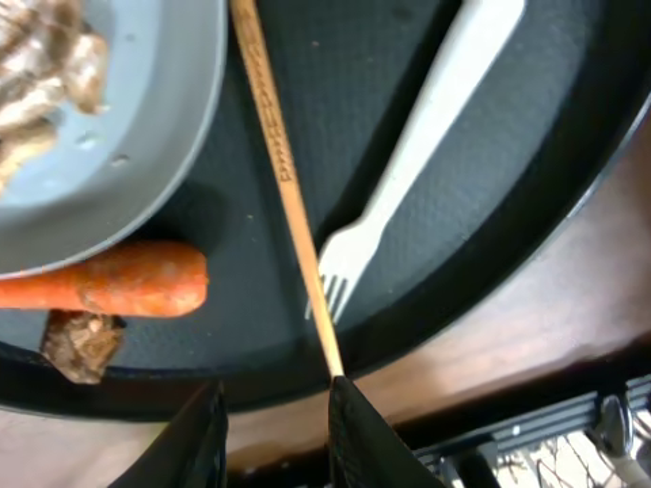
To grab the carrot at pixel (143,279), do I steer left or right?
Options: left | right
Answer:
left
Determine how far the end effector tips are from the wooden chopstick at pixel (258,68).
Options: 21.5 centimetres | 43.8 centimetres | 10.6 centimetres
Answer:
10.6 centimetres
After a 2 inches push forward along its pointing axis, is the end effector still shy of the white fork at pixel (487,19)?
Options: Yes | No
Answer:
Yes
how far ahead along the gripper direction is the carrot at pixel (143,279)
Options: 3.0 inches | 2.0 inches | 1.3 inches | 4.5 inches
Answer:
3.0 inches
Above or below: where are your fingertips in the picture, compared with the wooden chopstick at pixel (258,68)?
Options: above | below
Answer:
below
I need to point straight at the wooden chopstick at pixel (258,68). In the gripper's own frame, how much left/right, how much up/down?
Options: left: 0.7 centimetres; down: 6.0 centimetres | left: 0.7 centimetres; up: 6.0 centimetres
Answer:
left: 0.7 centimetres; up: 6.0 centimetres
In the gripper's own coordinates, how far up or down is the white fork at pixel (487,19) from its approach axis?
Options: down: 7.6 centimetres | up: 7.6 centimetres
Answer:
up: 7.6 centimetres
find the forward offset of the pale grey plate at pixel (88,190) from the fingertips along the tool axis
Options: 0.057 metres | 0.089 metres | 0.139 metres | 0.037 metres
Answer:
0.089 metres
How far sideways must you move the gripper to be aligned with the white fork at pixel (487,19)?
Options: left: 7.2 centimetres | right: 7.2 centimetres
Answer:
right: 7.2 centimetres
